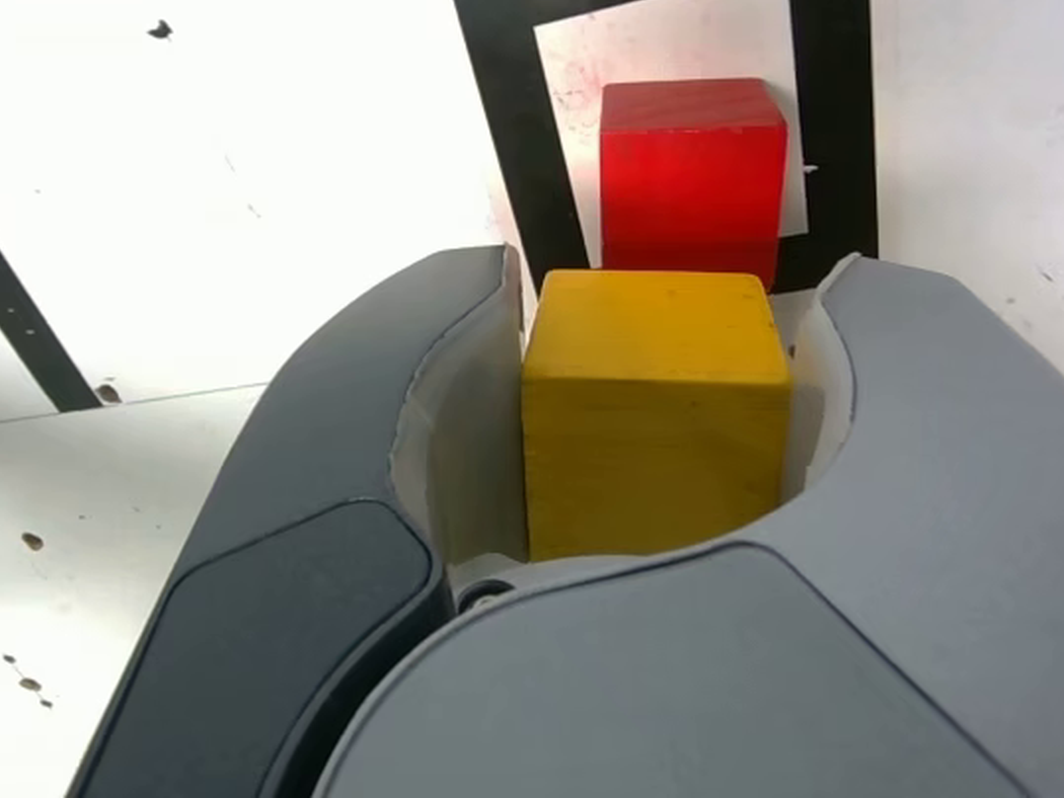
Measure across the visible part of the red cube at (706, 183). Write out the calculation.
True size ≈ 3.9 cm
Endpoints: (601, 183), (782, 183)
Apparent size = 782 - 601 = 181 px
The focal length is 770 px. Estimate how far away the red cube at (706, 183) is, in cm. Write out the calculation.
Distance = focal length × true size / apparent size = 770 × 3.9 / 181 = 16.6 cm
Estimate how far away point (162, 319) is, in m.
0.258
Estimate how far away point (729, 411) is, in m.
0.107
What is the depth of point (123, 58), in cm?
21.2
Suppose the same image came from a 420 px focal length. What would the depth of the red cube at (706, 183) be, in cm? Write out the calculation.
Distance = focal length × true size / apparent size = 420 × 3.9 / 181 = 9.0 cm
